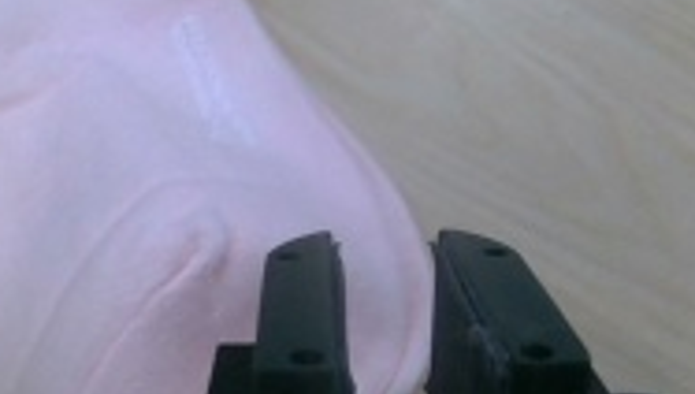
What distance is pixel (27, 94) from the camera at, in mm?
About 173mm
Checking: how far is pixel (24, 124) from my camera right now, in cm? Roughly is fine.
About 17cm
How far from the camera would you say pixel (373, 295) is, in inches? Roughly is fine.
About 5in
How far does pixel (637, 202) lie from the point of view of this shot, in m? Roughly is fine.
About 0.16m
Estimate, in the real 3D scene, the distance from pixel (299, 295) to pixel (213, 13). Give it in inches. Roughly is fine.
About 5in
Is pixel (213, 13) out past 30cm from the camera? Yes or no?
No
